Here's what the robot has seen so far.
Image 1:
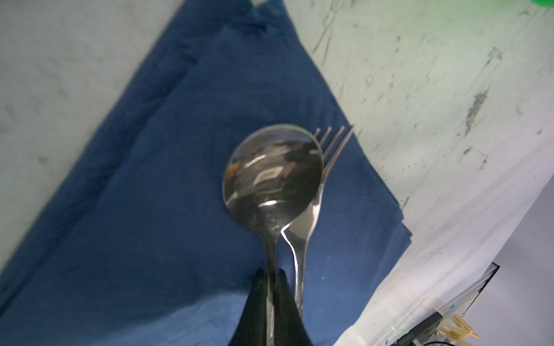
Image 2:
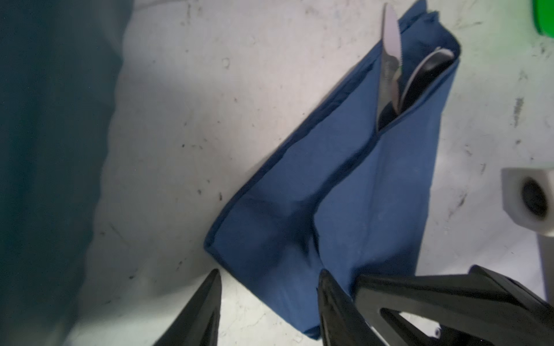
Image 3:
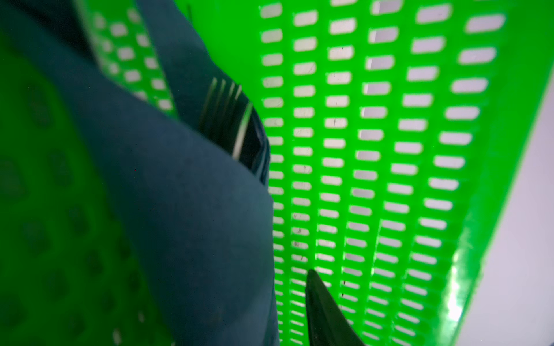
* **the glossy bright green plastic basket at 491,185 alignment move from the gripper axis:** 0.08m to the right, 0.05m up.
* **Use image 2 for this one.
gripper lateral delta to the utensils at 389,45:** 0.08m to the right.
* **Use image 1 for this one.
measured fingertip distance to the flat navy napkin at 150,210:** 0.06m.
